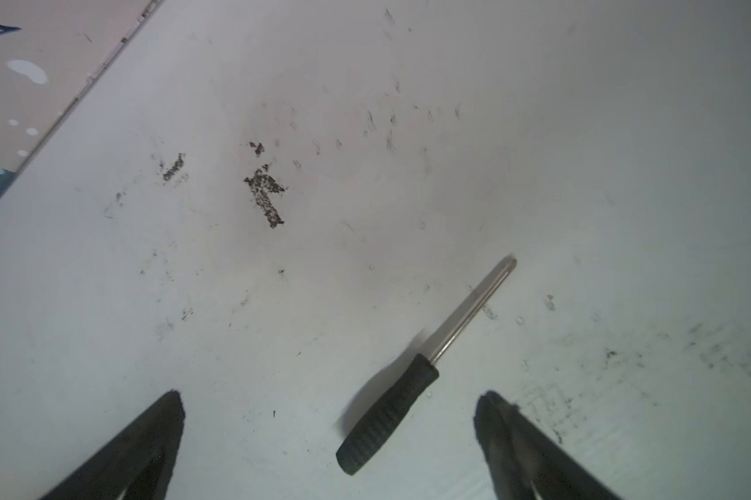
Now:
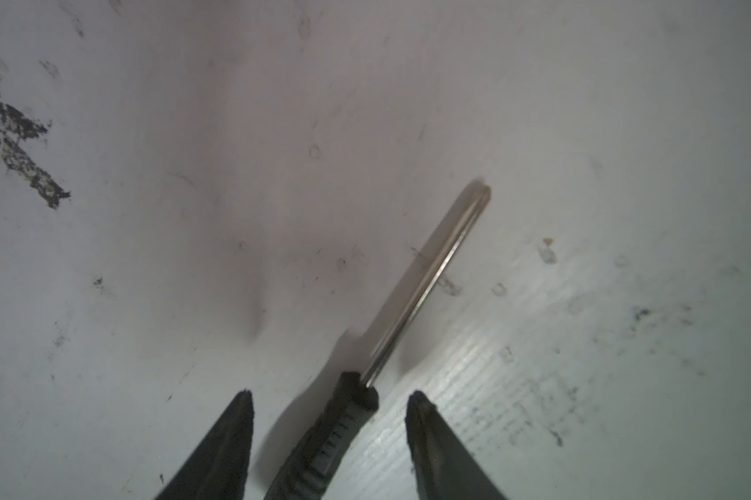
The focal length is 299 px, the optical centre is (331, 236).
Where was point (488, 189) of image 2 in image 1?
[515, 260]
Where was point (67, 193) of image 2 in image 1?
[282, 221]
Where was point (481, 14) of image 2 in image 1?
[516, 179]
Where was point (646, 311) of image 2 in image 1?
[613, 352]
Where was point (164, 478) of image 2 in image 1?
[276, 414]
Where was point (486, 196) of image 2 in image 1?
[513, 264]
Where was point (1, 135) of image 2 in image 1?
[260, 188]
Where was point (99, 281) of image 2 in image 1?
[282, 271]
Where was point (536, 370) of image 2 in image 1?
[543, 380]
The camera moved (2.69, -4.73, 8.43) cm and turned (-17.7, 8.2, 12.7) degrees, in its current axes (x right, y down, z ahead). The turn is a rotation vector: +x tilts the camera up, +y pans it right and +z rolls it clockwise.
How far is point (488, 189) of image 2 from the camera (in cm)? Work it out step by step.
Same point in image 1: (515, 260)
Lens distortion: small
Corrected for the turn = (515, 260) rotated by (17.7, -8.2, -12.7) degrees = (457, 133)
Parallax in y = 133 - 189 = -56 px
Pixels from centre = 133 - 236 = -103 px
Depth = (focal length × move down - pixels from centre × move ahead) / parallax = (299 × (-4.73) - (-103) × 8.43) / (-56) = (-1414.27 - (-868.29)) / (-56) = -545.98 / (-56) = 9.7 cm
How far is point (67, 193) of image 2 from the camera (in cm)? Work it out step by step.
Same point in image 1: (282, 221)
Lens distortion: small
Corrected for the turn = (282, 221) rotated by (17.7, -8.2, -12.7) degrees = (219, 140)
Parallax in x = 219 - 67 = 152 px
Pixels from centre = 219 - 331 = -112 px
Depth = (focal length × move right - pixels from centre × move ahead) / parallax = (299 × 2.69 - (-112) × 8.43) / 152 = (804.31 - (-944.16)) / 152 = 1748.47 / 152 = 11.5 cm
